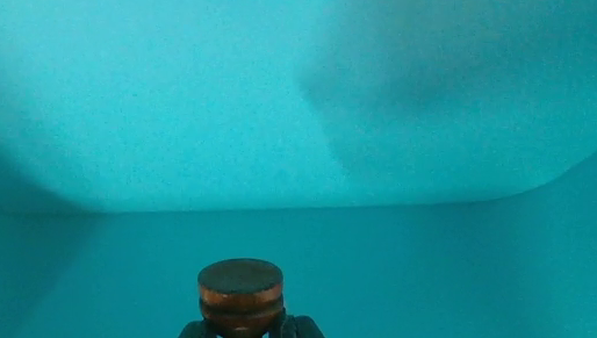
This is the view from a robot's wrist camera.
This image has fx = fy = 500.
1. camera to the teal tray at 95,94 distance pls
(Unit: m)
0.099 meters
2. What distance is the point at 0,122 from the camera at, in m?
0.105 meters
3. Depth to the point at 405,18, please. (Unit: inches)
3.5 inches
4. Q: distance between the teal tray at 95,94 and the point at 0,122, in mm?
27 millimeters
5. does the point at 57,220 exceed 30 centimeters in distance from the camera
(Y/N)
N
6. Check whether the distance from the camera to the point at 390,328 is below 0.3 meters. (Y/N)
Y
